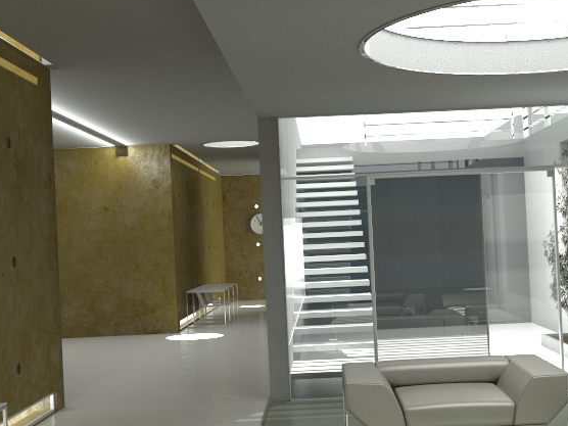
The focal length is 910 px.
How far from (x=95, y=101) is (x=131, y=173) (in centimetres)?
492

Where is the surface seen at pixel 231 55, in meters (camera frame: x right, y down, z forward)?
(-0.33, -0.99, 5.75)

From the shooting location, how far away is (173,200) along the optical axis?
16.0 metres

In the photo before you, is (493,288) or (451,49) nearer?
(451,49)

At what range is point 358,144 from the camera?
863 cm

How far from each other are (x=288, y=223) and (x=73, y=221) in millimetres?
8199

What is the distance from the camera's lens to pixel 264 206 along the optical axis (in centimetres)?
866

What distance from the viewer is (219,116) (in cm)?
1283

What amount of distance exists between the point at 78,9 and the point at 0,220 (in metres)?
1.85

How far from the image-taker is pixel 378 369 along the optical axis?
6577mm

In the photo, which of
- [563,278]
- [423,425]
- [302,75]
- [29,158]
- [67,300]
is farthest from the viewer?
[67,300]

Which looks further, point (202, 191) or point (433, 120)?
point (202, 191)

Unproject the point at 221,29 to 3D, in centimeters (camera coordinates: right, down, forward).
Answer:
(-34, -101, 503)

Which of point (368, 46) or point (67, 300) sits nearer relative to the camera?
point (368, 46)

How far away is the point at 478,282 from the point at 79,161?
9344mm

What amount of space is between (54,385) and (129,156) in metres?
7.78

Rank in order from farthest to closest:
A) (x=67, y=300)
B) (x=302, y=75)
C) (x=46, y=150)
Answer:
(x=67, y=300)
(x=46, y=150)
(x=302, y=75)

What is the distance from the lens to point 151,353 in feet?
42.5

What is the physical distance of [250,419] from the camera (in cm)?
778

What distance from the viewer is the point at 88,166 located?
1597 cm

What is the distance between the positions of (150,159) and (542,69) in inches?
400

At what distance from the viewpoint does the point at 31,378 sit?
314 inches

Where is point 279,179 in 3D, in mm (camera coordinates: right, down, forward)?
(-41, -321, 8658)
